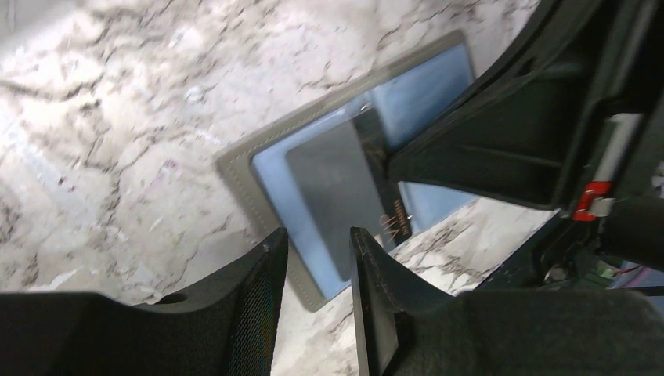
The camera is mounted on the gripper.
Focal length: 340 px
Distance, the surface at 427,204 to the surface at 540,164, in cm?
7.7
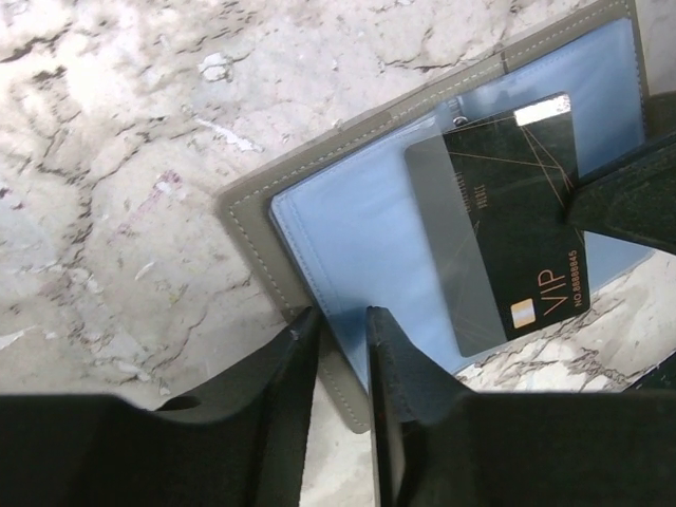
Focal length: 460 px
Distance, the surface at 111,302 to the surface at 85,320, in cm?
0.9
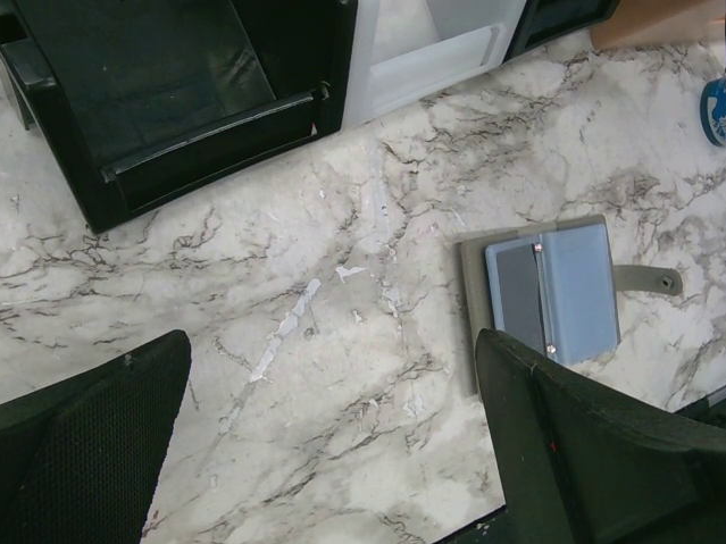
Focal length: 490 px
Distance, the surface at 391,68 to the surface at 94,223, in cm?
14.9
